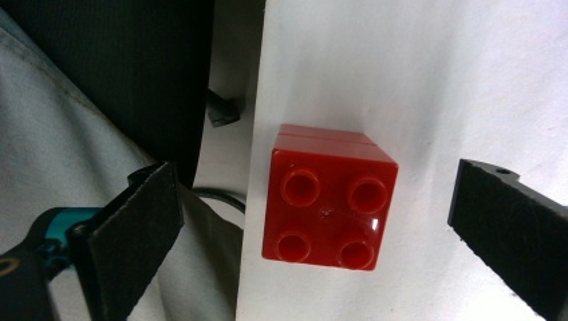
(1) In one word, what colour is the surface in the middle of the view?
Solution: White
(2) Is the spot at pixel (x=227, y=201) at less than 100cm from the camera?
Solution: yes
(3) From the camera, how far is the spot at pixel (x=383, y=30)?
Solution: 9.7cm
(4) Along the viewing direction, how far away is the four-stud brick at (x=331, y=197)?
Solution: 7.1cm
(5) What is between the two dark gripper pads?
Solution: A red toy brick is between the two dark gripper pads.
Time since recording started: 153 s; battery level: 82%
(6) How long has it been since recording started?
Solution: It has been 153 s since recording started.
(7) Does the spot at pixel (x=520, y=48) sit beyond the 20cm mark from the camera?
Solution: no
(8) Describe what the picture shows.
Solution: A red toy brick with four studs sits on a white surface between two dark gripper pads, with grey fabric and a dark cable to the left.
